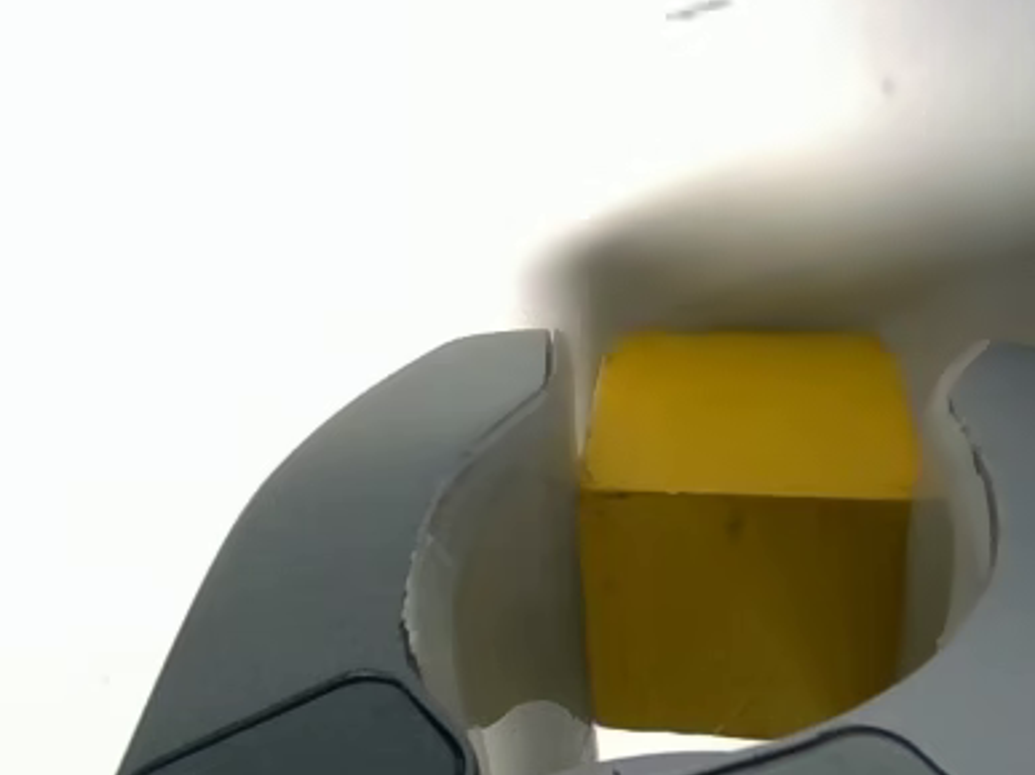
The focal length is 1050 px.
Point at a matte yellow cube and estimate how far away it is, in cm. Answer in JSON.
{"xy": [747, 527], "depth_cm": 11.5}
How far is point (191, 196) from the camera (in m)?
0.160
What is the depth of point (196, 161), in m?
0.157
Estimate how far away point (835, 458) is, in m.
0.119
